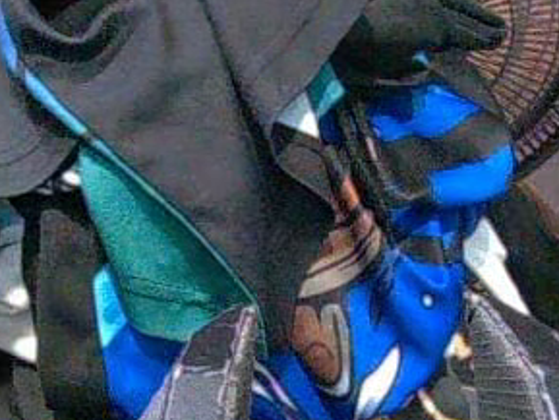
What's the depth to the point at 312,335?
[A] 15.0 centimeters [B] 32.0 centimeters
[B] 32.0 centimeters
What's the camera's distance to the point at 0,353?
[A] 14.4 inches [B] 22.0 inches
[A] 14.4 inches
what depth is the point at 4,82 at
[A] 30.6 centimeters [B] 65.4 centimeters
[A] 30.6 centimeters
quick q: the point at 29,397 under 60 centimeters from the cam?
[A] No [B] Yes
[B] Yes
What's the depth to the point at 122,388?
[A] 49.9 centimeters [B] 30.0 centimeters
[B] 30.0 centimeters
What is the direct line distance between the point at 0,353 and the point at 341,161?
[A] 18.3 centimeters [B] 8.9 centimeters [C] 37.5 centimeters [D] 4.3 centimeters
[A] 18.3 centimeters
